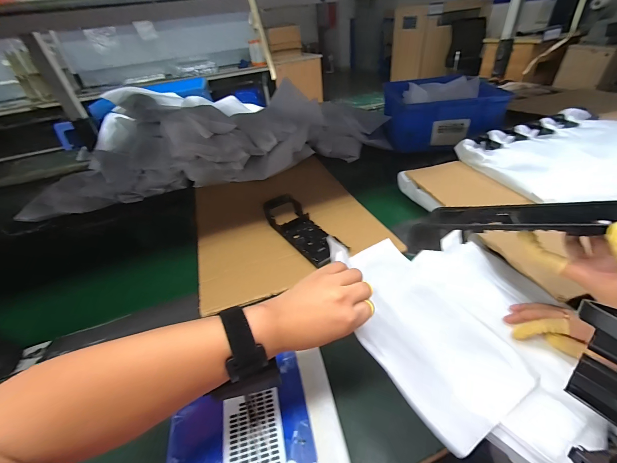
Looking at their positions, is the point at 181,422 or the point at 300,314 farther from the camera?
the point at 181,422

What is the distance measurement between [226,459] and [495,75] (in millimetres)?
1954

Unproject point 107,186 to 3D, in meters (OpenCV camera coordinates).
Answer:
(-0.561, -0.125, 0.769)

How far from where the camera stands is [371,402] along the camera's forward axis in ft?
1.252

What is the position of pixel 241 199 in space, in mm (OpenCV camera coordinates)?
(-169, -80, 698)

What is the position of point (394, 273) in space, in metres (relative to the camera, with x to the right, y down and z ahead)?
(0.138, 0.067, 0.443)

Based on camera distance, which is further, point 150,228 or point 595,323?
point 150,228

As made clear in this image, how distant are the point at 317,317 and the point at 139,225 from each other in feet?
2.357

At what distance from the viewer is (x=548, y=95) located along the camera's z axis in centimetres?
118.8

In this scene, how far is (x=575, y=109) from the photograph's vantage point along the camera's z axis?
28.35 inches

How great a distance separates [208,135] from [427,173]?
0.532m

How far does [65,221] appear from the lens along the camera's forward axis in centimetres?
65.7

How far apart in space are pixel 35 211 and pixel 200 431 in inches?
28.09

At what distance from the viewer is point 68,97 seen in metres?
0.880

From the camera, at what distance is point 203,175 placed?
28.52 inches

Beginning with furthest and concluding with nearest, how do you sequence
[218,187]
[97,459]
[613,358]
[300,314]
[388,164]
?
[388,164] > [218,187] > [97,459] > [300,314] > [613,358]

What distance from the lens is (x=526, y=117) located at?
2.504 feet

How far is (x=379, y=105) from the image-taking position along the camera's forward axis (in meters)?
1.288

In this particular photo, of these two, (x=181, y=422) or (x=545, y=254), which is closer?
(x=545, y=254)

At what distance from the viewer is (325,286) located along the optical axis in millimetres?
277

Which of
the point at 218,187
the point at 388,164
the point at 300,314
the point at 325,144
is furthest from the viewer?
the point at 388,164

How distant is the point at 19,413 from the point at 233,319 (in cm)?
14.5

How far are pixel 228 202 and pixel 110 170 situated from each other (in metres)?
0.362
